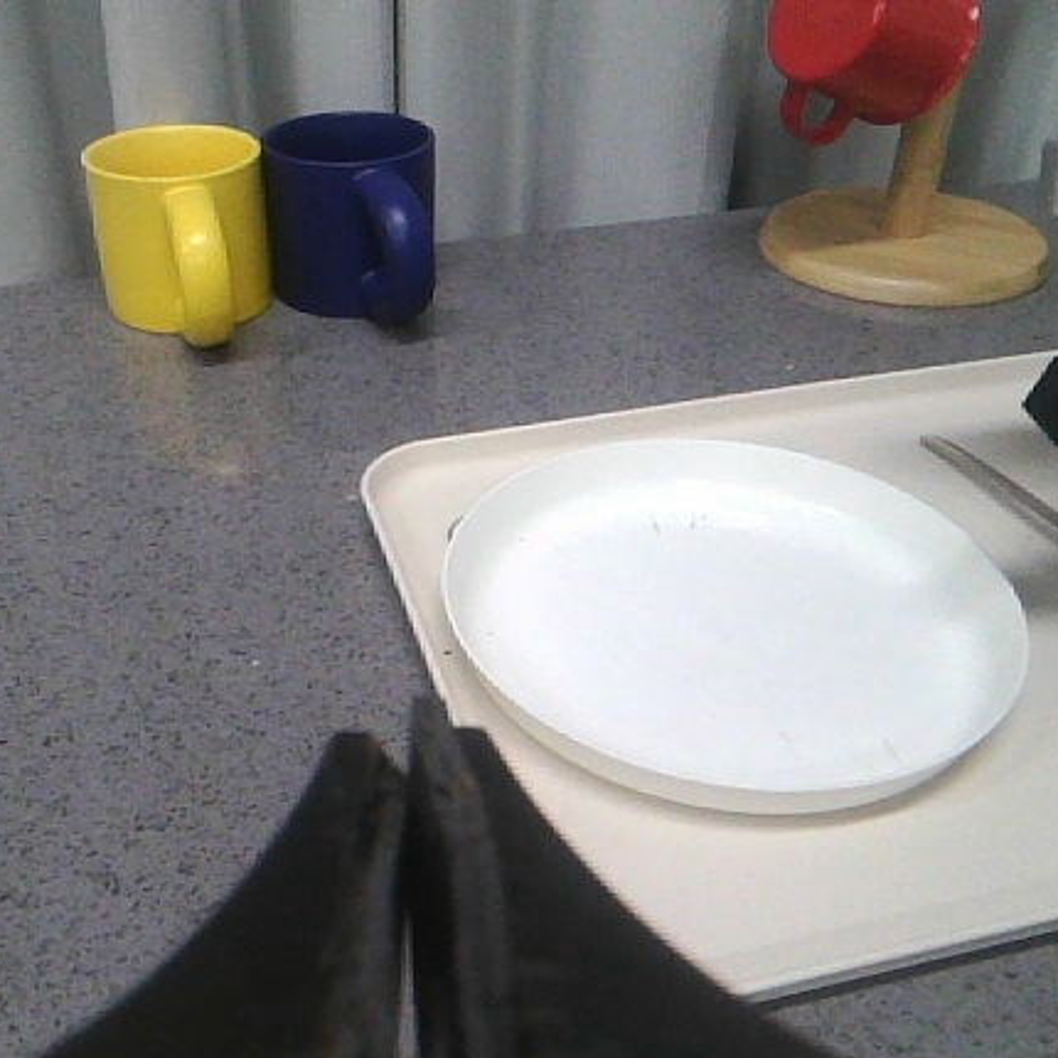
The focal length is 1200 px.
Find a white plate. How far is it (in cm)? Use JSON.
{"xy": [731, 626], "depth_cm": 40.6}
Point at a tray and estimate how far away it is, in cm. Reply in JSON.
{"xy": [1054, 830], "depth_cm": 33.5}
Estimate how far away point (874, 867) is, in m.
0.327
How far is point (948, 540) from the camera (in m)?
0.419
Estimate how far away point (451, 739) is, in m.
0.114
